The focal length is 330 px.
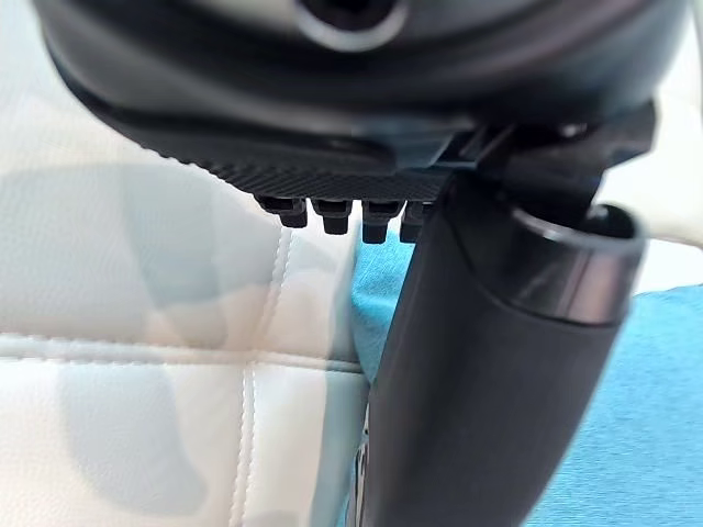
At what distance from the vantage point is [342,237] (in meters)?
0.246

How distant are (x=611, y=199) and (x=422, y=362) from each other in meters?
0.456

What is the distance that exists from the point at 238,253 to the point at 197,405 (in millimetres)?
82

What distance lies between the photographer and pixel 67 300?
4.96 inches

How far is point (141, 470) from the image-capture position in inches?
5.73

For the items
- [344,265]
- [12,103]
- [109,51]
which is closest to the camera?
[109,51]

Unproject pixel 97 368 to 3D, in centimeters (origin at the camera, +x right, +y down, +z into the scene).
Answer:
(-10.9, 3.6, 13.3)

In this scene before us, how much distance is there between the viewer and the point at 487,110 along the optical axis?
0.141 ft

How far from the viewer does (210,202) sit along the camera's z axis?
0.170m

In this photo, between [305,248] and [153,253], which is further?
[305,248]

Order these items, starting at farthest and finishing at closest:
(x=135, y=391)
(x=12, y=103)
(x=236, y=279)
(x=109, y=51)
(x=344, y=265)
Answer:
(x=344, y=265) > (x=236, y=279) > (x=135, y=391) > (x=12, y=103) > (x=109, y=51)

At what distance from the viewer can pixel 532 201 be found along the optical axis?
0.050 m

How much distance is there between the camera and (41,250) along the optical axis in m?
0.120

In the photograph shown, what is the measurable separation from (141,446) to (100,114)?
15.0cm

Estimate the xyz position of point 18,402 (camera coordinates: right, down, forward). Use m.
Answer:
(-0.124, 0.044, 0.114)

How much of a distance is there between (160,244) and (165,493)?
0.384 ft

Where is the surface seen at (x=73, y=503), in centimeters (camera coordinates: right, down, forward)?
(-11.5, 8.8, 12.6)

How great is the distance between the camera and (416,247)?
0.213ft

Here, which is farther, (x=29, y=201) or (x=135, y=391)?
(x=135, y=391)

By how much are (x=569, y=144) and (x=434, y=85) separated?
0.021 metres

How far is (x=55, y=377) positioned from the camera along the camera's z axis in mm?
123

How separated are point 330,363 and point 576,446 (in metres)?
0.152
